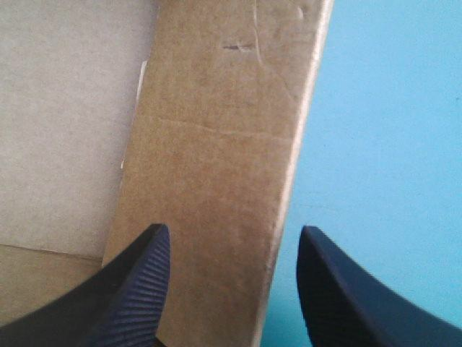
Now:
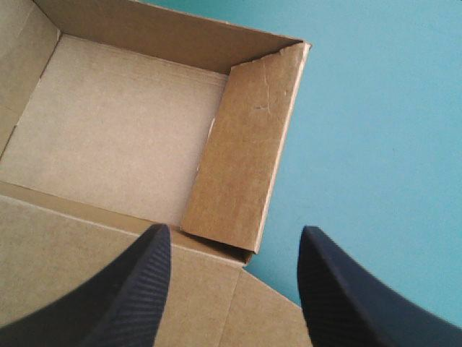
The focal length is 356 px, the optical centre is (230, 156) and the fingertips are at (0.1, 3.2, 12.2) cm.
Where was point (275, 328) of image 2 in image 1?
out of view
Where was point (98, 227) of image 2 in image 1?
out of view
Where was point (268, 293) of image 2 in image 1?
out of view
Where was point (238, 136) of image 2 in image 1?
[194, 113]
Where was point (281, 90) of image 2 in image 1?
[291, 6]
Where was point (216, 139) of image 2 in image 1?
[151, 109]
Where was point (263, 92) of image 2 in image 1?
[243, 7]
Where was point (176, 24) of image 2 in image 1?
out of view
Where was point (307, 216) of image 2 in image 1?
[316, 219]
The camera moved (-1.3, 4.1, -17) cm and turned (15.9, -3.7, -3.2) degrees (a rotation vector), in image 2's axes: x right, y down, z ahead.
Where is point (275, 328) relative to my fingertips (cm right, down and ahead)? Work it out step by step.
Same point in image 1: out of view, so can't triangulate
Estimated depth ≈ 25.8 cm
Right of the camera ≈ 3.2 cm
Down from the camera ≈ 12.3 cm
From the fingertips = (right, down, depth) - fingertips = (3.2, 12.3, 25.8) - (0.1, 3.2, 12.2) = (3.1, 9.1, 13.6) cm
Between the fingers? no
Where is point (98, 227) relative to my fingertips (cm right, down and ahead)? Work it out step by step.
Same point in image 1: out of view, so can't triangulate
Estimated depth ≈ 26.9 cm
Right of the camera = (x - centre x) × depth / focal length = (98 - 230) × 26.9 / 356 = -10.0 cm
Down from the camera = (y - centre y) × depth / focal length = (227 - 156) × 26.9 / 356 = 5.4 cm
From the fingertips = (right, down, depth) - fingertips = (-10.0, 5.4, 26.9) - (0.1, 3.2, 12.2) = (-10.1, 2.2, 14.7) cm
Between the fingers? no
